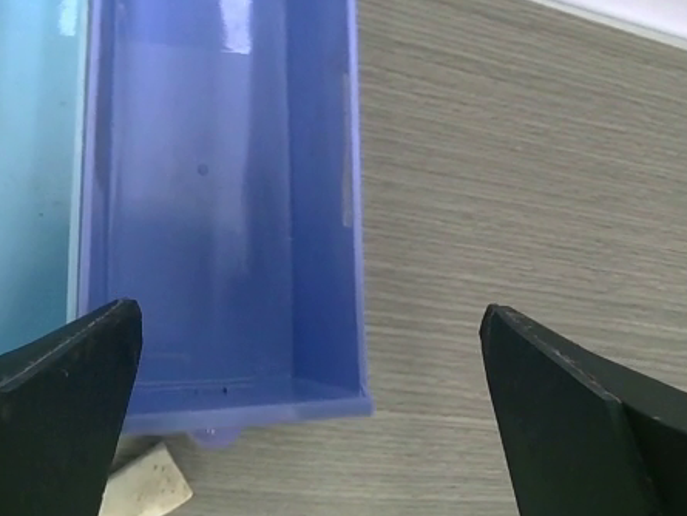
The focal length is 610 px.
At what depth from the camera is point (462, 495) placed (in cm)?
24.5

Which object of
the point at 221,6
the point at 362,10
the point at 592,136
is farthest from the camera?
the point at 592,136

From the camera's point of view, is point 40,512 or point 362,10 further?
point 362,10

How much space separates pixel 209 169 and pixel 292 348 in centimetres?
7.5

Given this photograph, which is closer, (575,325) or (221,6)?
(221,6)

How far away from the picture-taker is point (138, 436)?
0.209 metres

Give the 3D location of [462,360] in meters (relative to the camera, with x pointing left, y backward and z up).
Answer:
(-0.049, -0.253, -0.042)

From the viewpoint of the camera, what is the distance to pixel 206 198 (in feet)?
0.746

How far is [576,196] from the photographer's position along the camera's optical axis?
284mm

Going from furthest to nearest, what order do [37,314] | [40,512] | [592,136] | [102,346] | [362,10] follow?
[592,136] > [362,10] > [37,314] > [102,346] > [40,512]

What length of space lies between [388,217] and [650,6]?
0.629ft

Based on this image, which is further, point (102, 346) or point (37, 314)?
point (37, 314)

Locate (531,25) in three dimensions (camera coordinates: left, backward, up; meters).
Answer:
(-0.090, -0.290, 0.112)

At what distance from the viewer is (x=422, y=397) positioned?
0.805 ft

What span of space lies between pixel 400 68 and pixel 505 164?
0.064m

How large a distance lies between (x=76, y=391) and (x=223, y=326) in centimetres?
11.3

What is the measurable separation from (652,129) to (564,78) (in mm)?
54

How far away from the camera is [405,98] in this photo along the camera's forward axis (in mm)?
263

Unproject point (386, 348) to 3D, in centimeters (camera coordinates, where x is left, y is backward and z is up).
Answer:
(-1.7, -24.3, -3.6)

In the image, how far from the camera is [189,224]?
22.4 cm

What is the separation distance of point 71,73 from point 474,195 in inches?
6.70

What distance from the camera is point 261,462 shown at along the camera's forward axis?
22.2cm

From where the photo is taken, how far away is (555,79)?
0.290 metres
